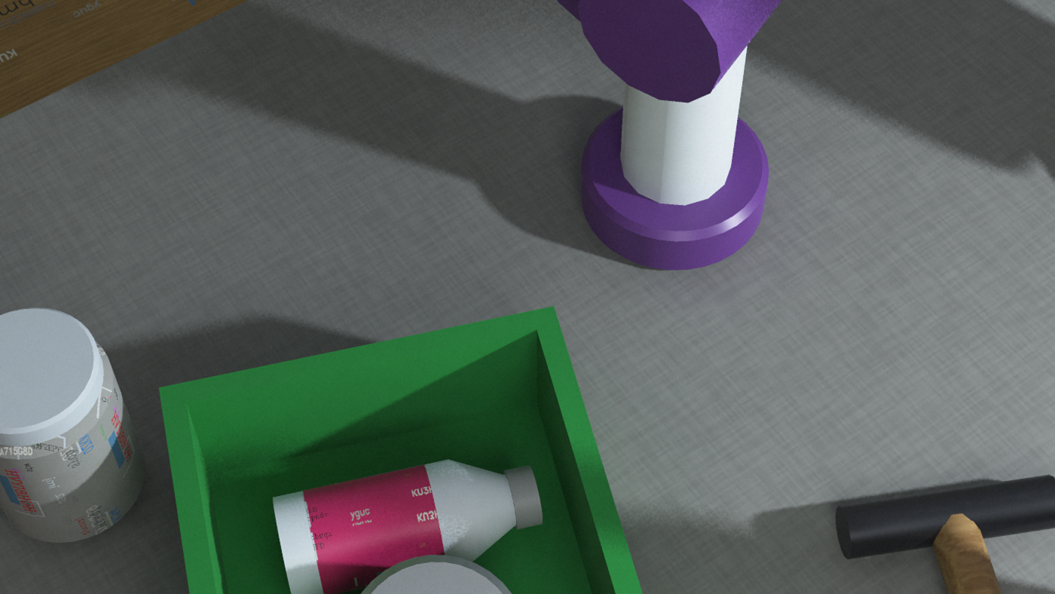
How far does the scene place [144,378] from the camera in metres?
0.967

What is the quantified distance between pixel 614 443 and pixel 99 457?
0.265 metres

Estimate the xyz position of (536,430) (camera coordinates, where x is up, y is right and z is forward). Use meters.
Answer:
(-0.070, 0.005, 0.943)

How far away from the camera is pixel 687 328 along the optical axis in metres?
0.983

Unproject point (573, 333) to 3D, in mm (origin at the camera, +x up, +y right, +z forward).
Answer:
(-20, 25, 981)

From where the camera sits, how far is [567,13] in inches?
44.08

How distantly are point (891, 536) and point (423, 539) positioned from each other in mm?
232

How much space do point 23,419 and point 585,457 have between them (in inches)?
10.33

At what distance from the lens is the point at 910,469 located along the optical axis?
93.1cm

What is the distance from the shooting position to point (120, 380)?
38.04 inches

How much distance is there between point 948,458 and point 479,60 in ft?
1.236

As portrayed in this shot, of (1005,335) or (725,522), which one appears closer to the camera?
(725,522)

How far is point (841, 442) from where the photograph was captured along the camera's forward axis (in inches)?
37.03

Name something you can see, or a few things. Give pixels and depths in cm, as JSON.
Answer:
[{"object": "bottle", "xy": [399, 522], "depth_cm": 85.6}]

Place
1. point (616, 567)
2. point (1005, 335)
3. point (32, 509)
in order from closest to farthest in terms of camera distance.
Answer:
point (616, 567) → point (32, 509) → point (1005, 335)

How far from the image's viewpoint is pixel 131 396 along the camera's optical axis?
3.151ft

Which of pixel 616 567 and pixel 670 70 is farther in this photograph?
pixel 670 70

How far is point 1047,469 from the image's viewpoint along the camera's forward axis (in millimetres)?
930
